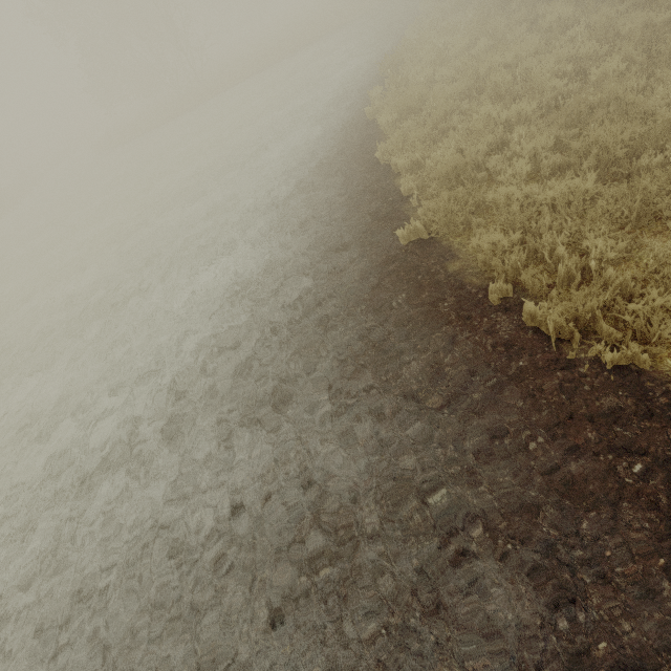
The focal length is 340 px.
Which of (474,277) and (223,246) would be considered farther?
(223,246)

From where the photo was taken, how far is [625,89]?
5254mm

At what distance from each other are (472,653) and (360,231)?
5.91 meters

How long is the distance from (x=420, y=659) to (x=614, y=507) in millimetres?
1889

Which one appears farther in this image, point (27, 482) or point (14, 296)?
point (14, 296)

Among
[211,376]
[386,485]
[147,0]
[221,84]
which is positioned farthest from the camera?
[147,0]

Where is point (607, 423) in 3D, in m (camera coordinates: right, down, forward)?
(2.40, 0.77, 2.96)

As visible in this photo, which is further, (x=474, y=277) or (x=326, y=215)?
(x=326, y=215)

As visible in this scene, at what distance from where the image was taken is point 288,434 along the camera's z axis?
4.25 meters

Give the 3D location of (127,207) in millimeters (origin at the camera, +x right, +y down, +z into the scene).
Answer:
(-9983, -6161, 16094)

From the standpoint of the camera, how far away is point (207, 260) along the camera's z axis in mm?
8484

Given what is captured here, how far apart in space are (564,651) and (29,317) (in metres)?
15.4

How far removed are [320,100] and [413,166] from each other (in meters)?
9.55

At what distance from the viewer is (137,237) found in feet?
40.1

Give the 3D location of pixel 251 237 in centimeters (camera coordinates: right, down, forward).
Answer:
(-208, -242, 827)

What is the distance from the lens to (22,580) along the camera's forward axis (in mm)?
4516

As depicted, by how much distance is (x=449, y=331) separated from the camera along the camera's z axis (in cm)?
421

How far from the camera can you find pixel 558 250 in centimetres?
397

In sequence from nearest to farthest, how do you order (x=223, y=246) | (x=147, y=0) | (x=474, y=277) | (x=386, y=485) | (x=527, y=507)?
(x=527, y=507) < (x=386, y=485) < (x=474, y=277) < (x=223, y=246) < (x=147, y=0)

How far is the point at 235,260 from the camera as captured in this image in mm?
7844

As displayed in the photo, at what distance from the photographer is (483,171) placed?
5910 mm
